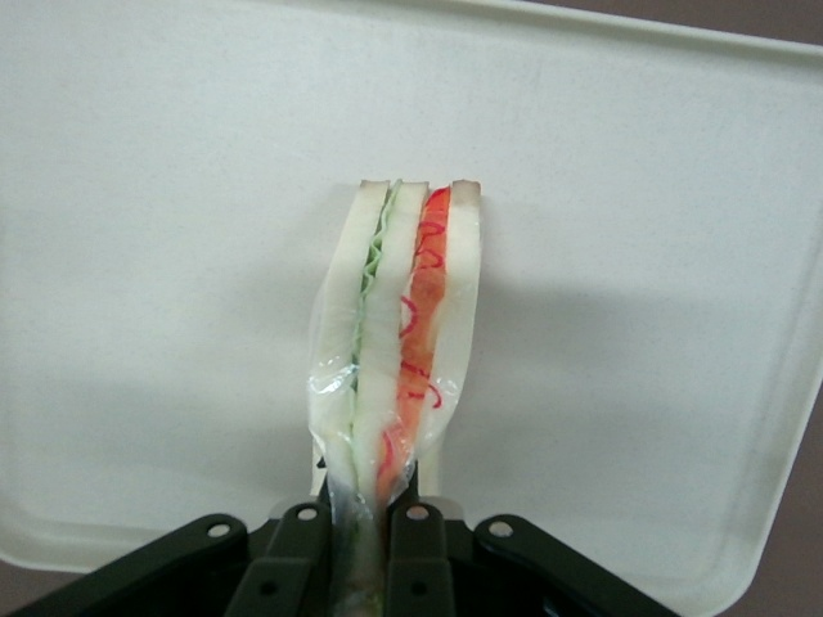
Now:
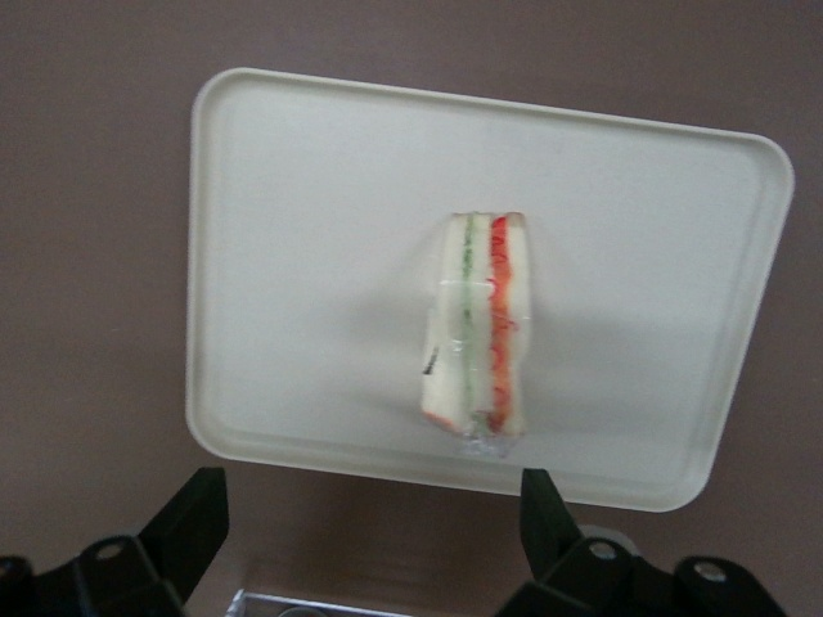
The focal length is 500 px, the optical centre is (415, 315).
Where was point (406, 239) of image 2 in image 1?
[294, 224]
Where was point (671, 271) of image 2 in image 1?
[705, 273]
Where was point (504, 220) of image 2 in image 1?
[446, 191]
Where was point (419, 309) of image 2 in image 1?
[320, 333]
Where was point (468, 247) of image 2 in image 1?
[381, 235]
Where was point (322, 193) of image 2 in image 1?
[153, 149]
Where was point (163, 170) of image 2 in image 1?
out of view
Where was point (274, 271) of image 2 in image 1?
[86, 276]
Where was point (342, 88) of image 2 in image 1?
out of view
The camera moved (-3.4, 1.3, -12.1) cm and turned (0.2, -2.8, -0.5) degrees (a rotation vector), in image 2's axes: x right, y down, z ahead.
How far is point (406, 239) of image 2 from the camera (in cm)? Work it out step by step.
Match in image 1: (294, 224)
Lens distortion: small
Corrected for the turn = (294, 224) rotated by (-0.2, 2.8, 0.5) degrees = (320, 226)
Parallax in x = 320 - 406 = -86 px
Pixels from centre = 320 - 415 = -95 px
Depth = (focal length * move right - pixels from centre * move ahead) / parallax = (500 * (-3.4) - (-95) * (-12.1)) / (-86) = (-1700 - 1149.5) / (-86) = -2849.5 / (-86) = 33.1 cm
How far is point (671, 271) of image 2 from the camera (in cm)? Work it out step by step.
Match in image 1: (705, 273)
Lens distortion: small
Corrected for the turn = (705, 273) rotated by (-0.2, 2.8, 0.5) degrees = (739, 276)
Parallax in x = 739 - 671 = 68 px
Pixels from centre = 739 - 415 = 324 px
Depth = (focal length * move right - pixels from centre * move ahead) / parallax = (500 * (-3.4) - 324 * (-12.1)) / 68 = (-1700 - (-3920.4)) / 68 = 2220.4 / 68 = 32.7 cm
